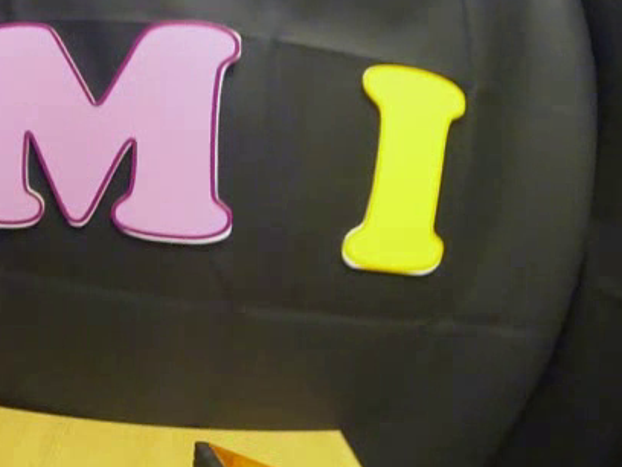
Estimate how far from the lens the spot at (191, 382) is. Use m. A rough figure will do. 0.60 m or so.
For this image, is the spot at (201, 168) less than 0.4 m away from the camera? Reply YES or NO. NO
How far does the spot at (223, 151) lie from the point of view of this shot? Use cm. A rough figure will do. That's 56 cm.
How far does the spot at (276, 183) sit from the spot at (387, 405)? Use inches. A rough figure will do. Estimated: 16 in.
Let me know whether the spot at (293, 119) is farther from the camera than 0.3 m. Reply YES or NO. YES
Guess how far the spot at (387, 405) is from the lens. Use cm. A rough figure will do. Approximately 69 cm.
